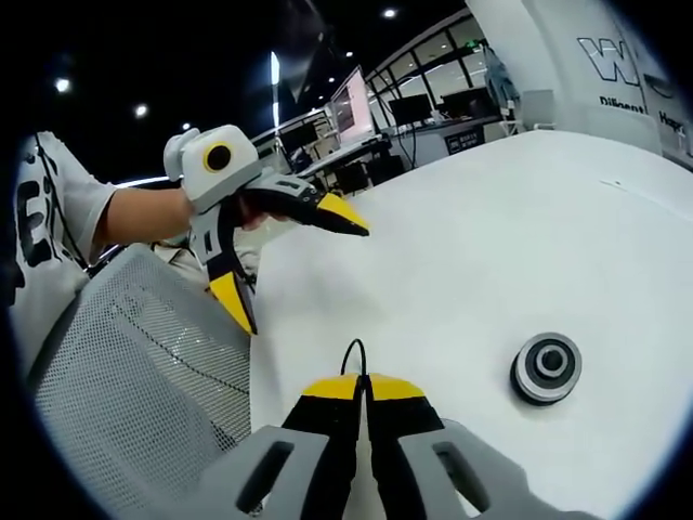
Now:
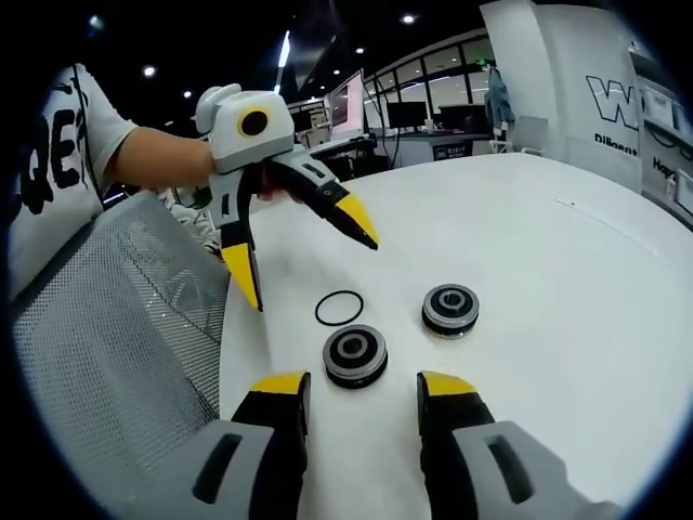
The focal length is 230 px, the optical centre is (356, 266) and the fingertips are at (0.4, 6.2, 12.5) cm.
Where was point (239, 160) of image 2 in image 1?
[214, 196]
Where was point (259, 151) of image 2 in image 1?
[230, 183]
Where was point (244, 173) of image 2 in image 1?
[221, 208]
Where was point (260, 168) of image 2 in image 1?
[237, 199]
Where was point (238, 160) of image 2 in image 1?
[213, 197]
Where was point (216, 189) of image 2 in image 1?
[197, 229]
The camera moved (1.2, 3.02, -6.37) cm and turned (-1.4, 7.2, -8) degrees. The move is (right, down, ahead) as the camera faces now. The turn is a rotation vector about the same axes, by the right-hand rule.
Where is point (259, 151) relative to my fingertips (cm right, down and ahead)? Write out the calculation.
Same point in image 1: (230, 183)
Lens distortion: too large to triangulate
Depth ≈ 17.0 cm
Right of the camera ≈ -8.5 cm
Down from the camera ≈ -10.1 cm
Offset = (right, down, depth) - fingertips = (-8.5, -10.1, 17.0) - (0.4, 6.2, 12.5) = (-8.9, -16.3, 4.5) cm
Between the fingers? no
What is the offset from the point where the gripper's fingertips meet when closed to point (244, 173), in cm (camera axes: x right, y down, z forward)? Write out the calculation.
Same point in image 1: (221, 208)
Lens distortion: too large to triangulate
Depth ≈ 17.5 cm
Right of the camera ≈ -10.0 cm
Down from the camera ≈ -8.3 cm
Offset = (right, down, depth) - fingertips = (-10.0, -8.3, 17.5) - (0.4, 6.2, 12.5) = (-10.4, -14.5, 5.0) cm
Between the fingers? no
